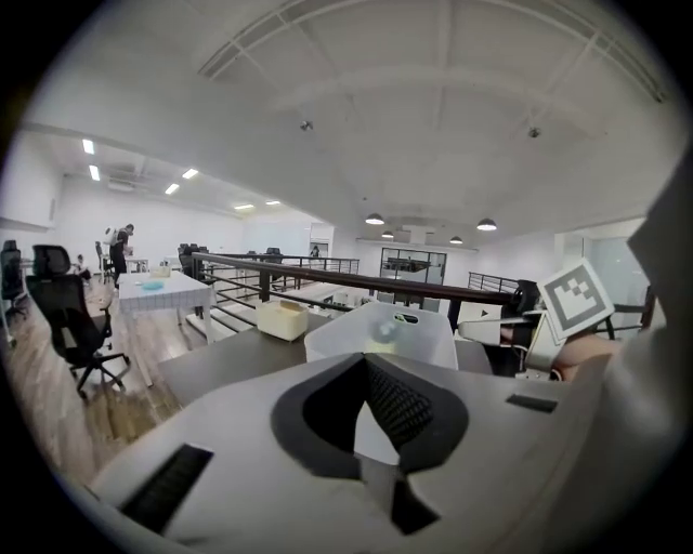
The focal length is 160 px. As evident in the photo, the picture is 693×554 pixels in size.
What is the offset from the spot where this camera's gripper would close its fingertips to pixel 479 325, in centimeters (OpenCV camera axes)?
(15.1, 1.4, 7.0)

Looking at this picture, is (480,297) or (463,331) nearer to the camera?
(463,331)

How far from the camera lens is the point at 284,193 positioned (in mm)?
2884

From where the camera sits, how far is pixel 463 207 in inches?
169.31

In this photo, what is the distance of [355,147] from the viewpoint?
110.33 inches

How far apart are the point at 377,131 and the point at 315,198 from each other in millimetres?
2032

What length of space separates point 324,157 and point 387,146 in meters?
1.378

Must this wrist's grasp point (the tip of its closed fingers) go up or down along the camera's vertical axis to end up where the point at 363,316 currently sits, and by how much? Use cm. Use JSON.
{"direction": "down", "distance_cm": 7.1}

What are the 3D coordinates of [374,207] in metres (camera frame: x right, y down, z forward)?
(0.575, -2.352, 5.454)

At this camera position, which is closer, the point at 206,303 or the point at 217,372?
the point at 217,372

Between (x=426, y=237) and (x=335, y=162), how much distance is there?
4.492 m

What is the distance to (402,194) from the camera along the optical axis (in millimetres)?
4459

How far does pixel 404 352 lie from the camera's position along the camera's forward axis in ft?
1.660

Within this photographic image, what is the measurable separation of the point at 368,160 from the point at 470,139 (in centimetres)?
210.4

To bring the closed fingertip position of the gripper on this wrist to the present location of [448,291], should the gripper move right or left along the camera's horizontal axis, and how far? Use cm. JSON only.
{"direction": "right", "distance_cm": 46.5}

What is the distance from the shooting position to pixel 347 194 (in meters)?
4.582

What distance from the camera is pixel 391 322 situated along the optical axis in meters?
0.519

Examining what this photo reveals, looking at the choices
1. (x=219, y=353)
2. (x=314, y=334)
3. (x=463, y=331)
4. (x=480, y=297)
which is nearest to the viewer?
(x=463, y=331)

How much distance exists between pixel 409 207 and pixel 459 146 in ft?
9.502

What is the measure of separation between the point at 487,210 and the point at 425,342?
18.092ft

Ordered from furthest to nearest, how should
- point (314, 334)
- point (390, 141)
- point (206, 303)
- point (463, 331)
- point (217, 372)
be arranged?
point (390, 141)
point (206, 303)
point (217, 372)
point (314, 334)
point (463, 331)

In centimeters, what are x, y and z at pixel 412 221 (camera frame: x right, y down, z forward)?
(212.2, -207.4, 604.1)

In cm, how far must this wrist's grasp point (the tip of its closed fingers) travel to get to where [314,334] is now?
18.1

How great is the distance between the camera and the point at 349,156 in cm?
306.2

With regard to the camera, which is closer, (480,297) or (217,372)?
(217,372)

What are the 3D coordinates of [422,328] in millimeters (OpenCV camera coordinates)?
(197, 164, 460)

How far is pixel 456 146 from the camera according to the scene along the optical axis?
7.598 feet
